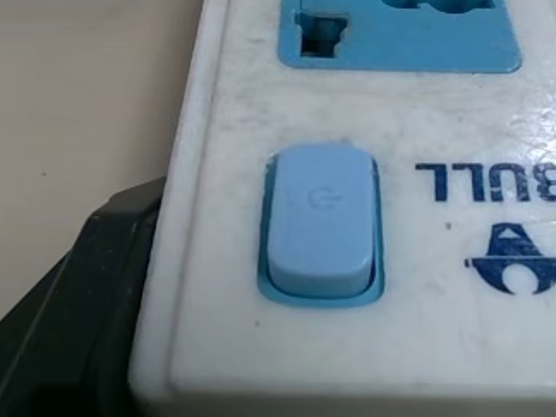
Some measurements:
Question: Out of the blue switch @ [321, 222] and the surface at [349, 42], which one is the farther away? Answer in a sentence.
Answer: Of the pair the blue switch @ [321, 222] and the surface at [349, 42], the one farther out is the surface at [349, 42].

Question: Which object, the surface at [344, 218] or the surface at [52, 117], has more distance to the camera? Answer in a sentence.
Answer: Depth comparison of the surface at [344, 218] and the surface at [52, 117]: the farther is the surface at [52, 117].

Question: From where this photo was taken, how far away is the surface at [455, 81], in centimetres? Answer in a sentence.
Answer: The distance from the camera to the surface at [455, 81] is 8.8 cm.

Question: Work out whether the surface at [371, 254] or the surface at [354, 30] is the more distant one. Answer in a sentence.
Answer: Of the surface at [371, 254] and the surface at [354, 30], the one with the larger depth is the surface at [354, 30].

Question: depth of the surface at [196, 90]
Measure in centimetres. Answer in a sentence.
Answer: The scene depth at the surface at [196, 90] is 9.0 cm.

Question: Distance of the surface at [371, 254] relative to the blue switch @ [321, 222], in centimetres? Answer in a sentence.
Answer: Measured in 3D, the distance from the blue switch @ [321, 222] to the surface at [371, 254] is 0.6 cm.

